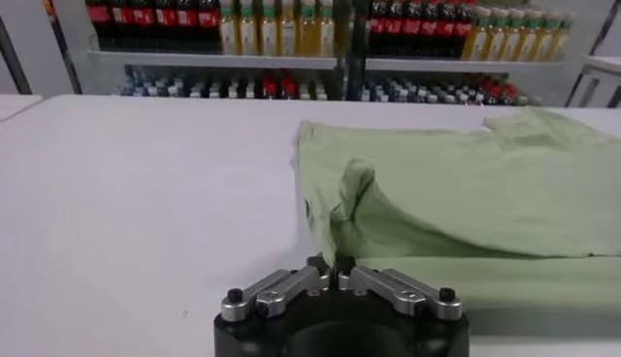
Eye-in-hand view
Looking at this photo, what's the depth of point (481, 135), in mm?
476 mm.
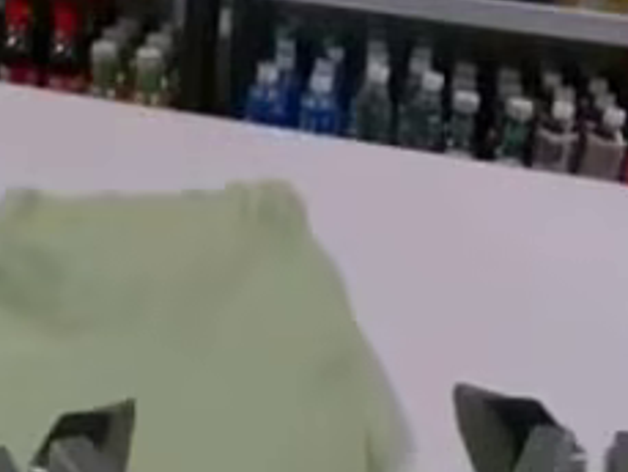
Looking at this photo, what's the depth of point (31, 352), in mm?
393 mm.
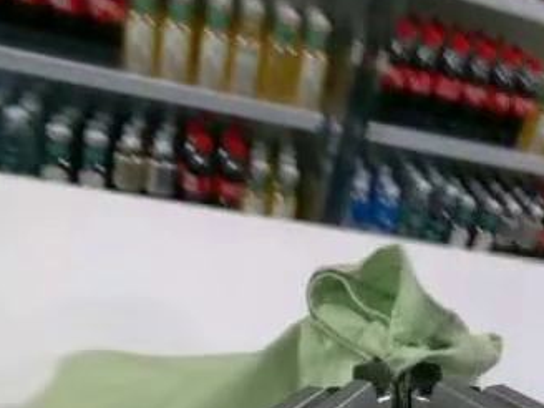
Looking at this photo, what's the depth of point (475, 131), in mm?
1339 mm.
